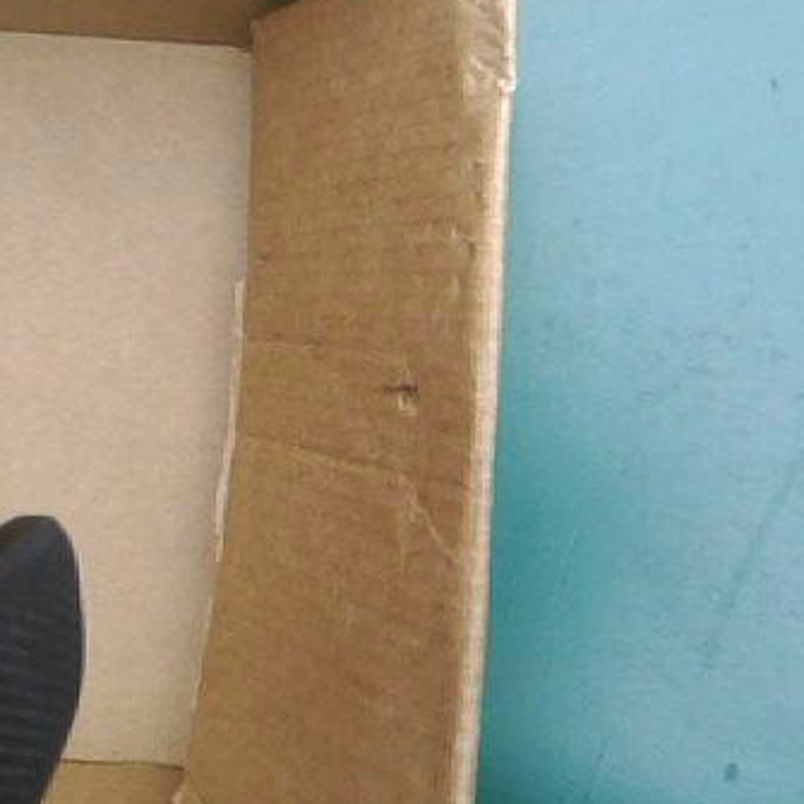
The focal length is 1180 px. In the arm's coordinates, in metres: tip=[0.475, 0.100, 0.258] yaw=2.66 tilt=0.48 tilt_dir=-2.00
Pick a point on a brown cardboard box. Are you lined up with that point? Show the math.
Brown cardboard box: at (8, 25)
Spot straight below the gripper: (512, 504)
Error right in the image: about -0.125 m
Error up in the image: about 0.113 m
Image right, in the arm's axes = (cos(yaw), sin(yaw)) = (cos(2.66), sin(2.66)) = (-0.886, 0.463)
Image up, in the arm's axes = (-sin(yaw), cos(yaw)) = (-0.463, -0.886)
Move = error right * image right + error up * image up = -0.125 * (-0.886, 0.463) + 0.113 * (-0.463, -0.886) = (0.058, -0.158) m
New position = tip + move = (0.475, 0.100) + (0.058, -0.158) = (0.533, -0.058) m
Length of the move = sqrt(0.058^2 + (-0.158)^2) = 0.168 m
Lined up (within 0.02 m)? 0.168 >= 0.02, so no
